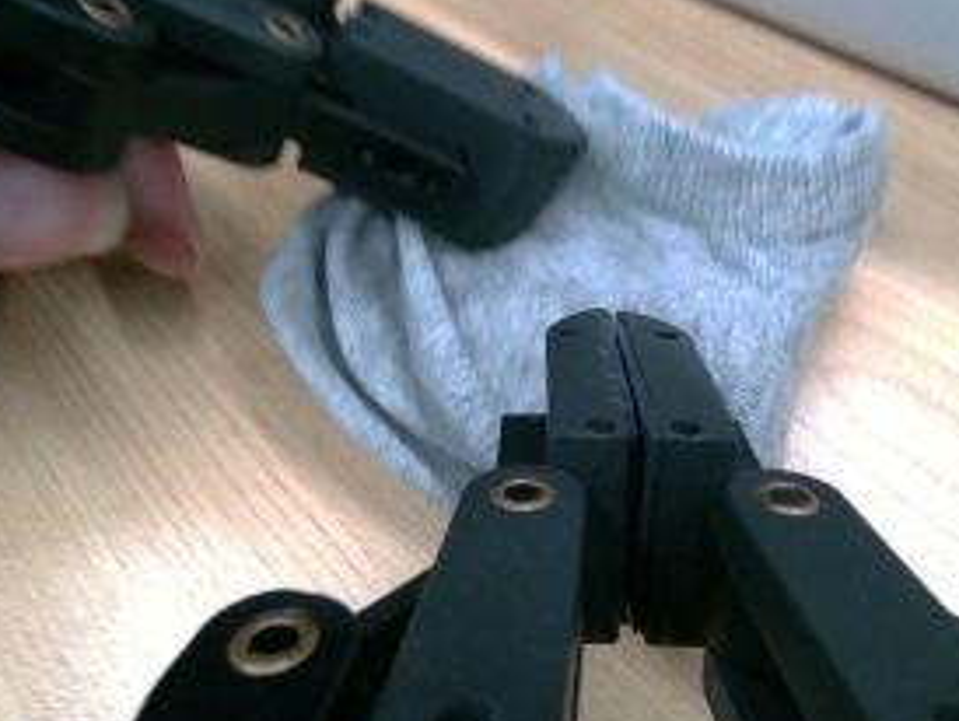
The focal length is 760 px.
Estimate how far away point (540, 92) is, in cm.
11.0
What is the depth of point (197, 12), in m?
0.090
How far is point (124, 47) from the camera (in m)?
0.080
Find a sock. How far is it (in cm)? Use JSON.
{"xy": [684, 208], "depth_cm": 10.5}
